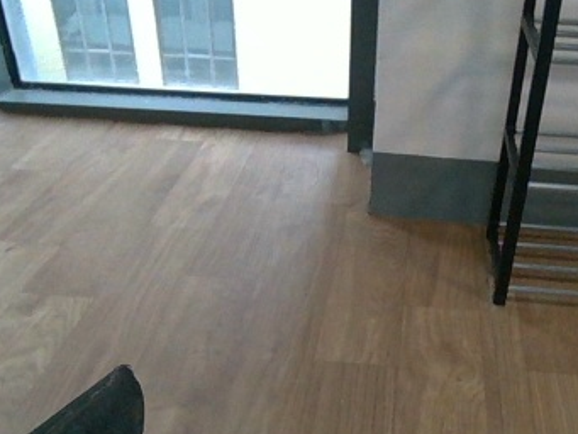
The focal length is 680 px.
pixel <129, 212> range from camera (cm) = 118.4
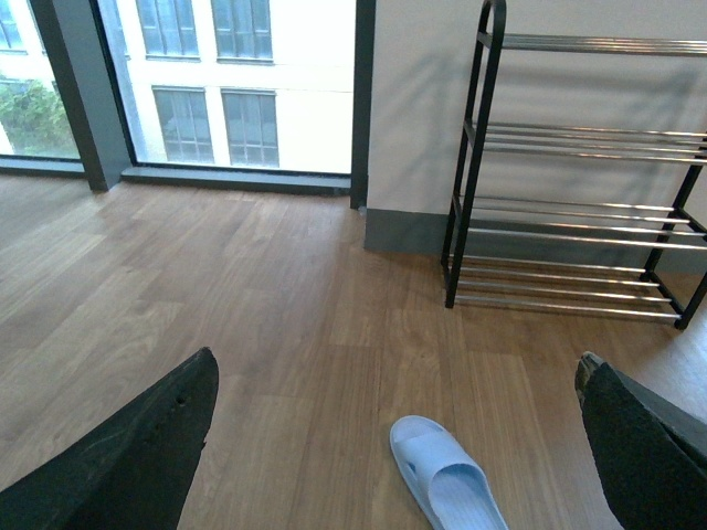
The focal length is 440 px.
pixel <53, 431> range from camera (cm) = 66.3
